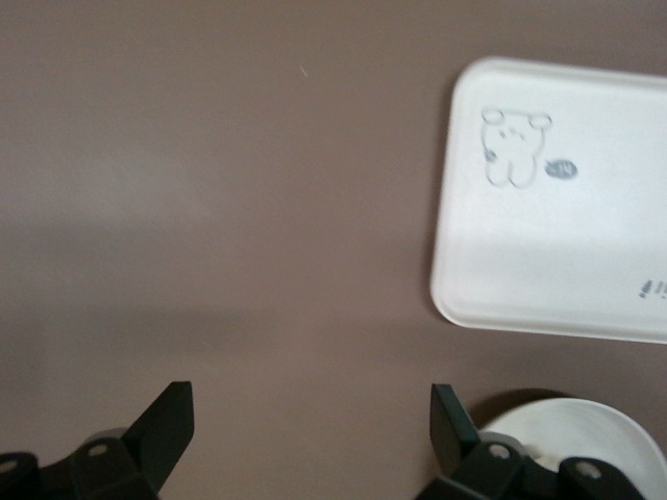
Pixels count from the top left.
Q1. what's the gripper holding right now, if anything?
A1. Nothing between the fingers

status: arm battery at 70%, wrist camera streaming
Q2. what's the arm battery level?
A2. The arm battery is at 70%.

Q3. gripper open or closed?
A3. The gripper is open.

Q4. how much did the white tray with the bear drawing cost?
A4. I can't tell the tray's price from a photo.

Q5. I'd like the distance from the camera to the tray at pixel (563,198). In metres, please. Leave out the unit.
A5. 0.343

